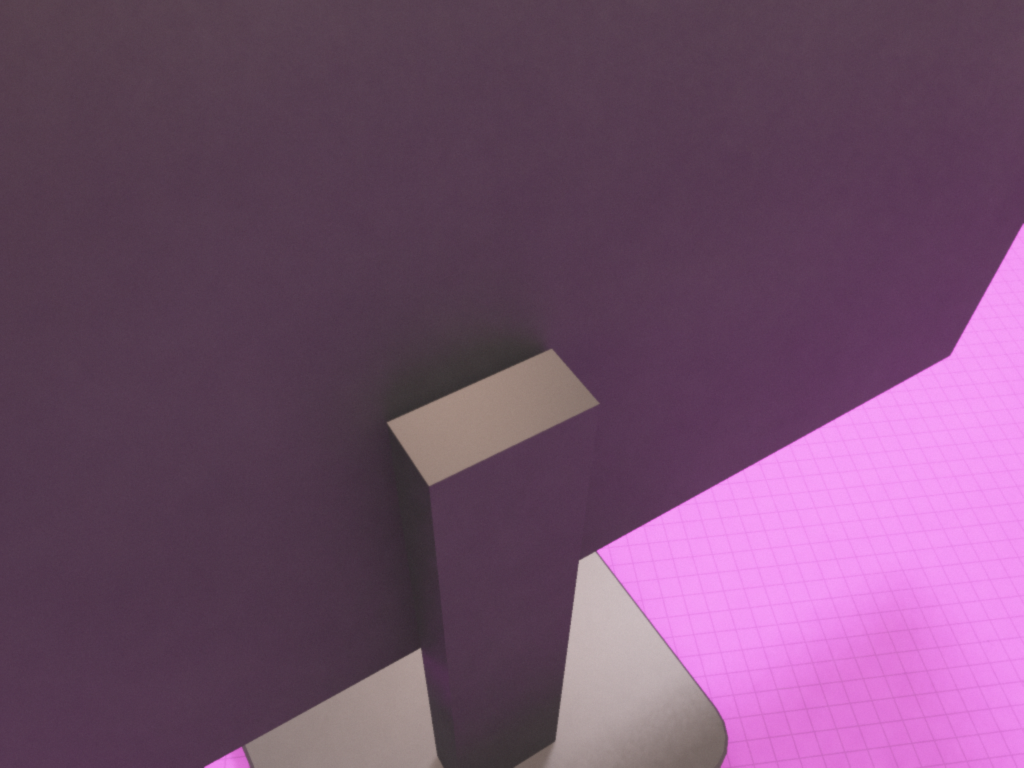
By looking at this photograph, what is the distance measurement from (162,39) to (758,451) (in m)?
0.331

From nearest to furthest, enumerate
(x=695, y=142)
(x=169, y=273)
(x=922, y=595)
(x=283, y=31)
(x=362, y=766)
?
(x=283, y=31) < (x=169, y=273) < (x=695, y=142) < (x=362, y=766) < (x=922, y=595)

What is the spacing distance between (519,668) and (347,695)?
0.151m

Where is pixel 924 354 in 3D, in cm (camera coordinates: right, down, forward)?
(20.6, -1.5, 45.4)

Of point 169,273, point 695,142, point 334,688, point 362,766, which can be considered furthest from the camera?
point 362,766

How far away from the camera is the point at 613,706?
47.6 cm

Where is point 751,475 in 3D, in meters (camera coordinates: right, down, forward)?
(0.154, 0.059, 0.586)

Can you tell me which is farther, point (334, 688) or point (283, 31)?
point (334, 688)

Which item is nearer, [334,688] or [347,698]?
[334,688]

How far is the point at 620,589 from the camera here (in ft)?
1.707

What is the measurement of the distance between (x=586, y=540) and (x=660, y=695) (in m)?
0.145

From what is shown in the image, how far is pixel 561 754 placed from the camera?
18.09 inches

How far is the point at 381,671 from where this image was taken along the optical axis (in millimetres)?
487

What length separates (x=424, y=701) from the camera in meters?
0.477

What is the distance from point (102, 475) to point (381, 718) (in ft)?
0.987

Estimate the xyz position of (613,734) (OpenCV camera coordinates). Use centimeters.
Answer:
(5.2, 18.0, 46.6)

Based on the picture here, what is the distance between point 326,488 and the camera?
262 mm

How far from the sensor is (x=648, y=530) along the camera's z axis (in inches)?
21.96

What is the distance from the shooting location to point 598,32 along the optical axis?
0.667 feet

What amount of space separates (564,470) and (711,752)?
10.24 inches

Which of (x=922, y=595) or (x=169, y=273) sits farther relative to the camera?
(x=922, y=595)

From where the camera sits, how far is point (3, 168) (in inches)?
6.05
